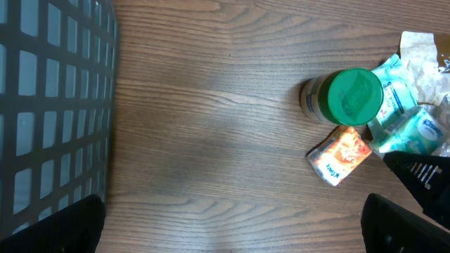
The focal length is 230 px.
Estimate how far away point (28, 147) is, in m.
0.15
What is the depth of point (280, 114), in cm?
33.7
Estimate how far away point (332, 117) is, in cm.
24.8
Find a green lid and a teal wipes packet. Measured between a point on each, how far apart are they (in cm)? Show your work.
Green lid: at (350, 94), depth ≈ 23.9 cm
Teal wipes packet: at (392, 74), depth ≈ 32.5 cm
Difference in the image plane ≈ 11.7 cm
Depth difference = 32.5 − 23.9 = 8.6 cm
Total distance = √(difference in the image plane² + depth difference²) = √(11.7² + 8.6²) = 14.5 cm
